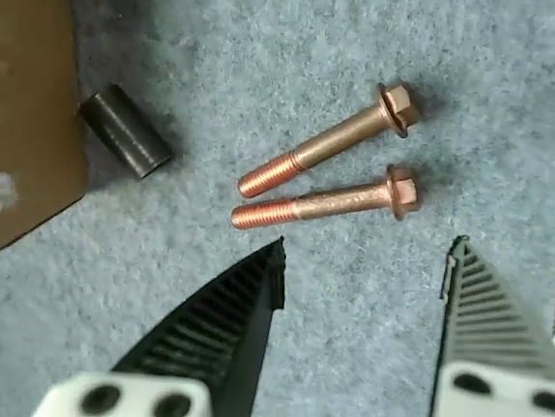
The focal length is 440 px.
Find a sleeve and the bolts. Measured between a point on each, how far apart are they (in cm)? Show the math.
Sleeve: pixel (126, 132), depth ≈ 16.4 cm
Bolts: pixel (325, 144), depth ≈ 15.6 cm
Difference across the image ≈ 7.5 cm
Depth difference = 16.4 - 15.6 = 0.8 cm
Distance = sqrt(difference across the image^2 + depth difference^2) = sqrt(7.5^2 + 0.8^2) = 7.5 cm
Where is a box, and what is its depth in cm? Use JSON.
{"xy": [34, 99], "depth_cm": 15.1}
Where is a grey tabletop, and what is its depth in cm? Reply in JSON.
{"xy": [290, 21], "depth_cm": 15.3}
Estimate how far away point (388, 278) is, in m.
0.182
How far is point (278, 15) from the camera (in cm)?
15.3
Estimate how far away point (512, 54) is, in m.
0.144
